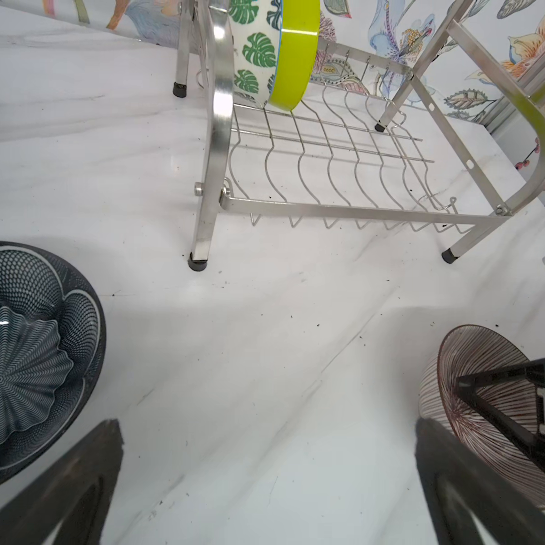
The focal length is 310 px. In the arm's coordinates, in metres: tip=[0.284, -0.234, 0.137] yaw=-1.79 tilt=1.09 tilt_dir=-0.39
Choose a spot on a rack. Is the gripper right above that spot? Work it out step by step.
Rack: pixel (310, 160)
Spot straight below the gripper: (203, 467)
Offset right in the image ≈ 0.100 m
Offset up in the image ≈ 0.314 m
Image right, in the arm's axes = (cos(yaw), sin(yaw)) = (cos(-1.79), sin(-1.79)) = (-0.217, -0.976)
Image up, in the arm's axes = (-sin(yaw), cos(yaw)) = (0.976, -0.217)
Move = offset right × image right + offset up × image up = 0.100 × (-0.217, -0.976) + 0.314 × (0.976, -0.217) = (0.285, -0.166) m
New position = tip + move = (0.284, -0.234) + (0.285, -0.166) = (0.569, -0.400) m
Length of the move = √(0.285² + (-0.166)²) = 0.330 m
Lined up (within 0.02 m)? 0.330 ≥ 0.02, so no
